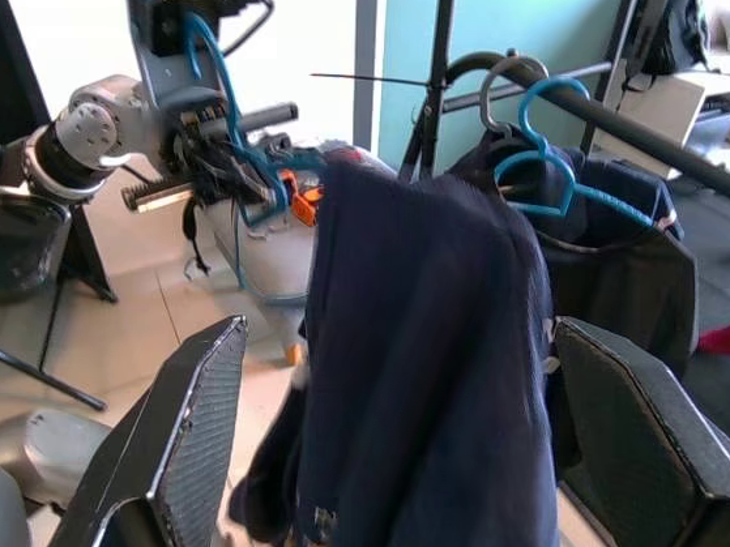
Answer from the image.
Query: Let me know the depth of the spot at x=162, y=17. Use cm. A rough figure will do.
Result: 26cm.
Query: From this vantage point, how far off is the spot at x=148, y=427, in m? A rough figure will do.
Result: Maybe 0.08m.
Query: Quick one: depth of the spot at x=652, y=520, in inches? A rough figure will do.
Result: Around 3in.
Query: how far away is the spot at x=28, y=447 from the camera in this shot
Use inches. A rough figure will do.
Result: It's 17in away.
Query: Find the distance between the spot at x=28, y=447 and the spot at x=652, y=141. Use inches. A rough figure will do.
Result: They're about 21in apart.
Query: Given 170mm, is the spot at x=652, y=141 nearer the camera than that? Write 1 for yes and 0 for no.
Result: 0
